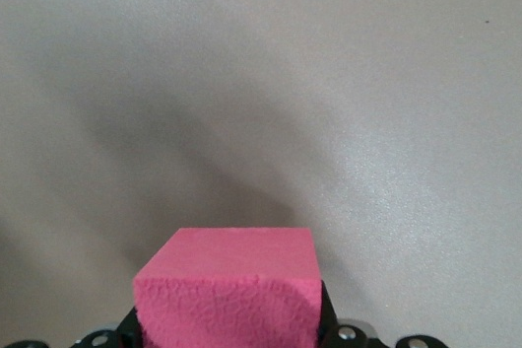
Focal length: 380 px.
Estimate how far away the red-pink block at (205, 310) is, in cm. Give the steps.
Physical size: about 5.7 cm
Edges: (137, 310), (319, 310)
Apparent size = 319 - 137 = 182 px
Distance from the camera = focal length * physical size / apparent size = 380 * 5.7 / 182 = 11.9 cm
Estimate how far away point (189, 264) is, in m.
0.13
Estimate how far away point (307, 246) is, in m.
0.15
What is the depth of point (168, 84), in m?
0.20
